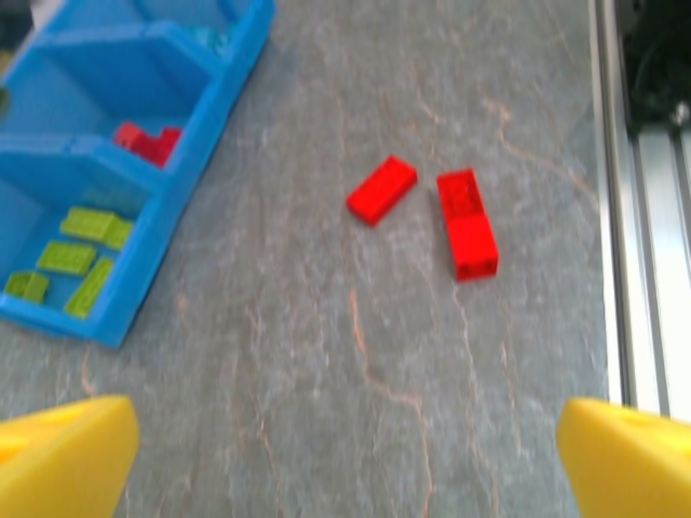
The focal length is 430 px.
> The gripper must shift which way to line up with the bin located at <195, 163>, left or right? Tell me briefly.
Left, no doubt.
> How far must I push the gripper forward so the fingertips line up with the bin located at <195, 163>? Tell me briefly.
I'd say 36.6 centimeters.
